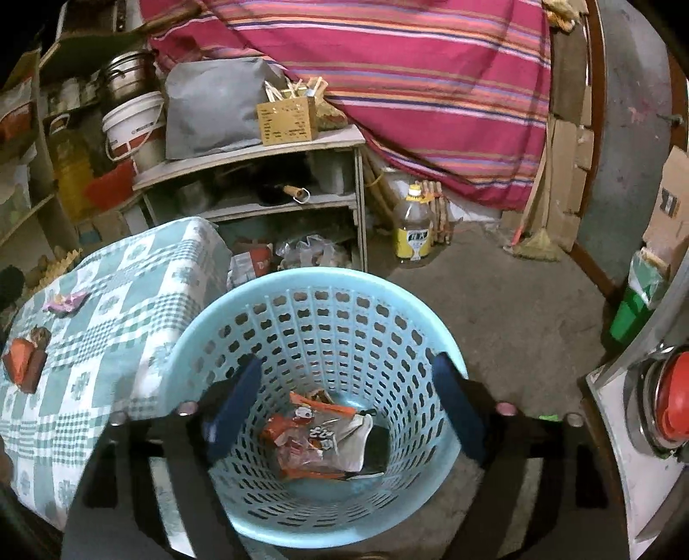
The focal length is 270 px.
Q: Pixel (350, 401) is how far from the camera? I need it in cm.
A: It's 39.4 centimeters away.
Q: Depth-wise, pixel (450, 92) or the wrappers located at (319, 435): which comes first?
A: The wrappers located at (319, 435), it seems.
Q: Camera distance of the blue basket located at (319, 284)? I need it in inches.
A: Approximately 11.2 inches.
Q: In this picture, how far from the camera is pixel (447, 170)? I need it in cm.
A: It's about 105.7 centimeters away.
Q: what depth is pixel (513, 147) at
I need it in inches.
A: Approximately 37.8 inches.
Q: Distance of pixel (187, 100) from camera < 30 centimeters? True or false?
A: false
